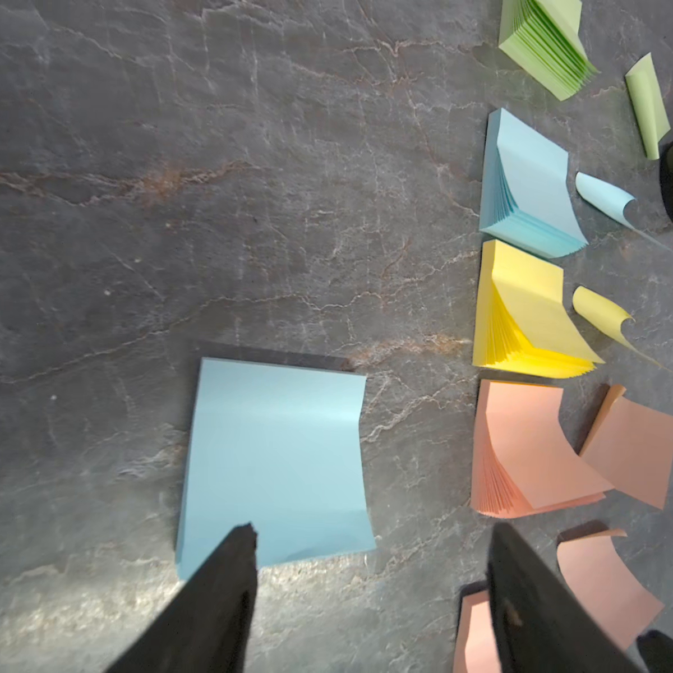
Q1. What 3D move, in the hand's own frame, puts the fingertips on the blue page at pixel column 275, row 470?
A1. 39 mm to the left, then 39 mm down, then 61 mm forward.

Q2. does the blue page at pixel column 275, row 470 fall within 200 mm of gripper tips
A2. Yes.

